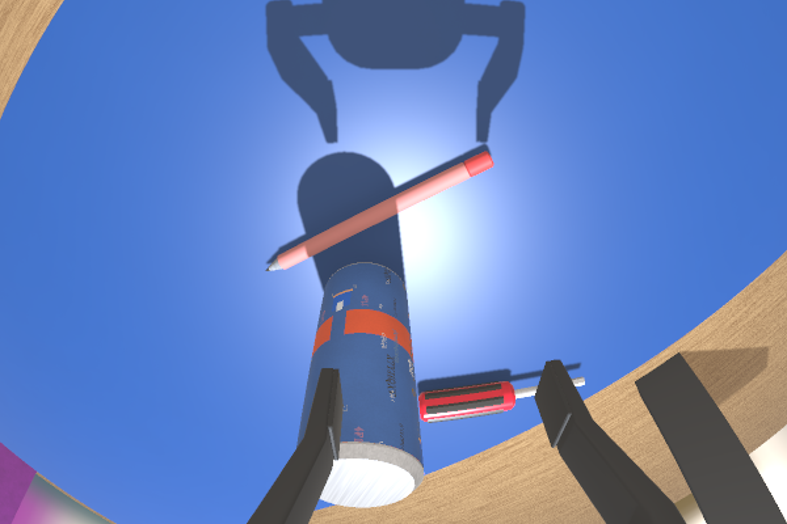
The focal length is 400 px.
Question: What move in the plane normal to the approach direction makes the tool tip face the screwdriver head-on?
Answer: 4.5 cm right, then 13.3 cm down

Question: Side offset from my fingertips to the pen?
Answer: 2.0 cm left

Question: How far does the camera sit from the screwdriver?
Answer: 28.4 cm

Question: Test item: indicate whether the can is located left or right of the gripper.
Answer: left

